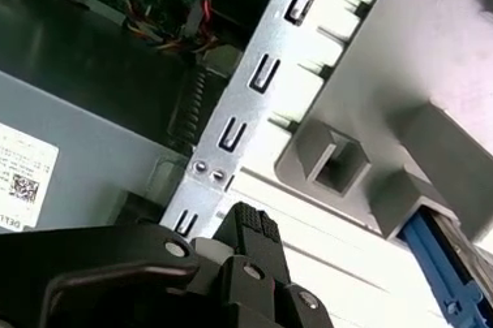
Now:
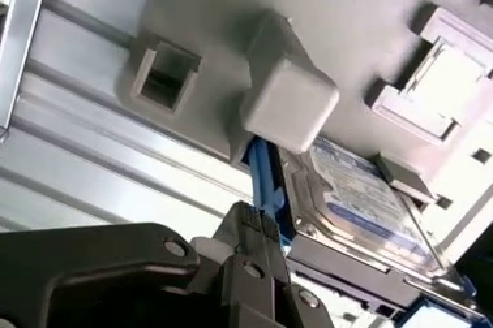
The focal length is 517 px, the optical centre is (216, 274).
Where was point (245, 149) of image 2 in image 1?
[402, 226]
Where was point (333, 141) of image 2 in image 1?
hidden
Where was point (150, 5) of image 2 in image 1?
[320, 98]
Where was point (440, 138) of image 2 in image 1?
out of view
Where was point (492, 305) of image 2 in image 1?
out of view
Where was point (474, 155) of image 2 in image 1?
out of view
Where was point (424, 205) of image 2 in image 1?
out of view
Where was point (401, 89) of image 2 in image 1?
out of view
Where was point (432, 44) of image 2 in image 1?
out of view
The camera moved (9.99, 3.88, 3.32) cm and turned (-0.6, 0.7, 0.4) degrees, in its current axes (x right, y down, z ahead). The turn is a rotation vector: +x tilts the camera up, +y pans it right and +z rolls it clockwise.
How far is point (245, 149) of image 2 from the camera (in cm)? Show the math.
Same point in image 1: (402, 226)
Lens distortion: small
Without the rotation = (402, 226) rotated by (0.6, -0.7, -0.4) degrees = (395, 219)
Disparity in x = 395 − 245 = 150 px
Pixels from centre = 395 − 216 = 179 px
Depth = (focal length × move right − pixels from centre × move ahead) ÷ disparity = (517 × 9.99 − 179 × 3.32) ÷ 150 = (5164.83 − 594.28) ÷ 150 = 4570.55 ÷ 150 = 30.5 cm
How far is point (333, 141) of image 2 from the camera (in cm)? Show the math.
Same point in image 1: hidden, so can't triangulate
Estimated depth ≈ 33.7 cm
